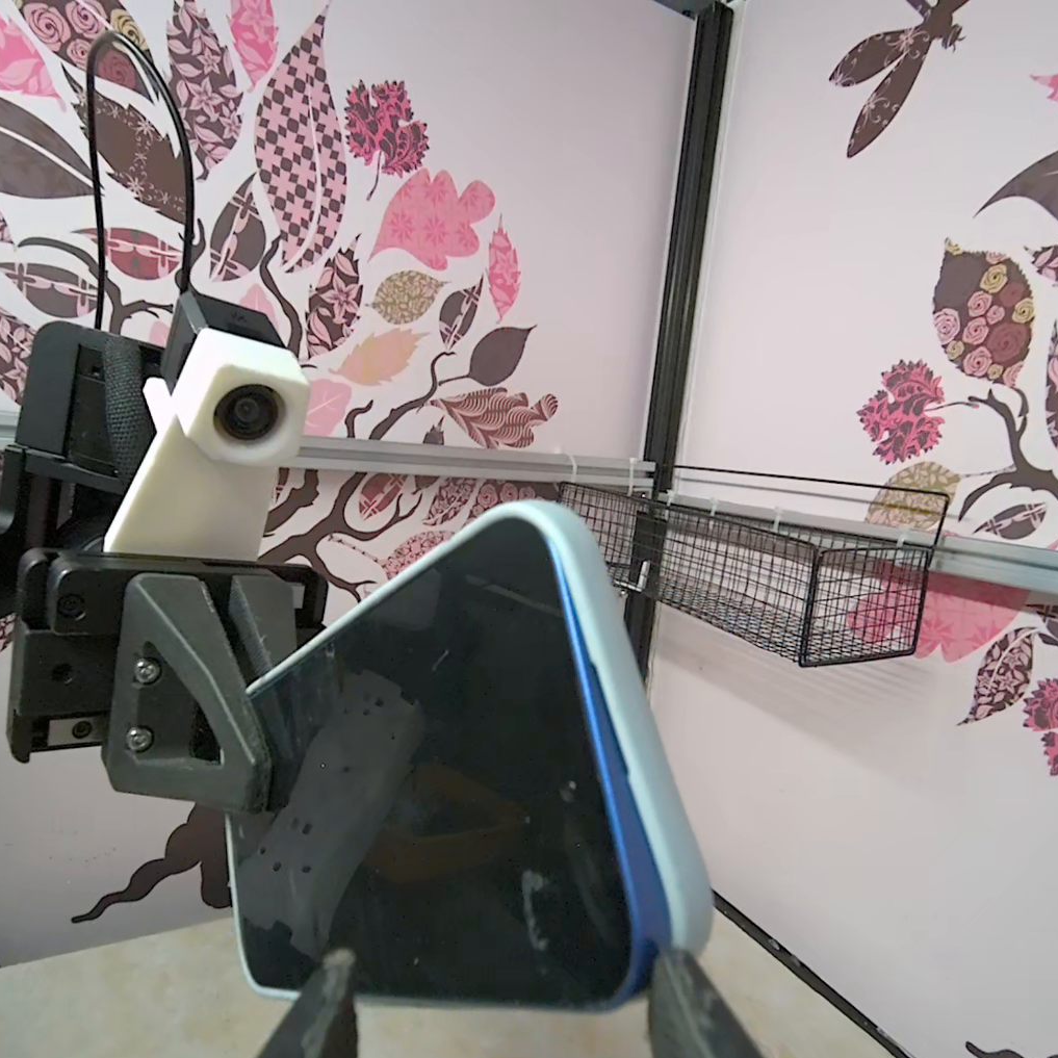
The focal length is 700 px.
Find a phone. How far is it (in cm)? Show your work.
Pixel: (470, 839)
Edges: (370, 595), (502, 1004)
Size in pixels = √((502 − 370)² + (1004 − 595)²) = 430 px
Actual size ≈ 7.5 cm
Depth = focal length × actual size / size in pixels = 700 × 7.5 / 430 = 12.2 cm
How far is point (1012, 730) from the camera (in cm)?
58.1
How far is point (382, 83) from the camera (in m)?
0.680
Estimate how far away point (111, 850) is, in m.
0.705
